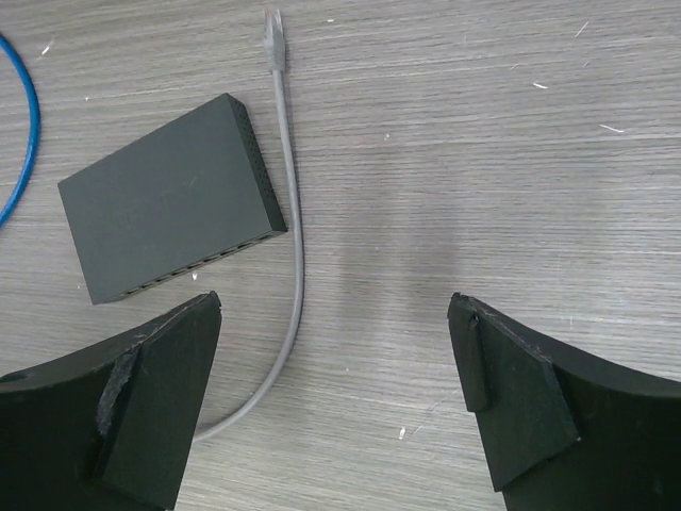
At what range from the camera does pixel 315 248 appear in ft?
0.945

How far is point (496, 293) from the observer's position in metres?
0.256

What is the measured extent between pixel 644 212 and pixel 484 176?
0.090 meters

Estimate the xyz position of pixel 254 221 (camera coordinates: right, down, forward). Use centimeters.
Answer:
(-5.7, -2.2, 27.2)

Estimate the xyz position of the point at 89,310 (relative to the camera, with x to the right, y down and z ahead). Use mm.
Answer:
(-209, 46, 342)

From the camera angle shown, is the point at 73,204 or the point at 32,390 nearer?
the point at 32,390

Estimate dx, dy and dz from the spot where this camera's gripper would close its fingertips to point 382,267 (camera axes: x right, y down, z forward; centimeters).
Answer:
(2.9, -1.0, 12.6)

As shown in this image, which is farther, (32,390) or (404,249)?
(404,249)

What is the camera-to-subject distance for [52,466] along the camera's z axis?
67 millimetres

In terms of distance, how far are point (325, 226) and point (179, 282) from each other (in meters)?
0.124

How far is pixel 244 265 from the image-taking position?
303 mm

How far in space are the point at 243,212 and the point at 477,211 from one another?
150 mm

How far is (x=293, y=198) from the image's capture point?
11.38 inches

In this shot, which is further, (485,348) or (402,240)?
(402,240)

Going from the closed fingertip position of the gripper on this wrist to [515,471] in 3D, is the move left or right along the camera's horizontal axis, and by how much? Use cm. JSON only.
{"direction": "right", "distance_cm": 4.4}

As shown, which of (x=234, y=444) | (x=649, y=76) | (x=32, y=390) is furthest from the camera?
(x=234, y=444)

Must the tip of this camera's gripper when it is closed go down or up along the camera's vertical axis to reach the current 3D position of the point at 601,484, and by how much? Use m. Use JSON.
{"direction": "down", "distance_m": 0.020}

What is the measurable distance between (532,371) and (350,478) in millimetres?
235

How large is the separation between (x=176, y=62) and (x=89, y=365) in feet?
0.980

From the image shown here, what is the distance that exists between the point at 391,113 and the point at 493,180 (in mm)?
79

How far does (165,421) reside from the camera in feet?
0.347

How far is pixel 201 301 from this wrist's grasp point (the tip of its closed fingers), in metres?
0.045

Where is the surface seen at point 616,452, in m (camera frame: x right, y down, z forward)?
(0.042, 0.030, 0.062)

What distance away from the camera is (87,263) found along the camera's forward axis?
310 millimetres

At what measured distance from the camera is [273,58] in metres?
0.293

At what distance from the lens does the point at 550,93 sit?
0.808 feet

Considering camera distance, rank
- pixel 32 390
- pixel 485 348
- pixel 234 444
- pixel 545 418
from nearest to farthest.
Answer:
pixel 32 390, pixel 545 418, pixel 485 348, pixel 234 444
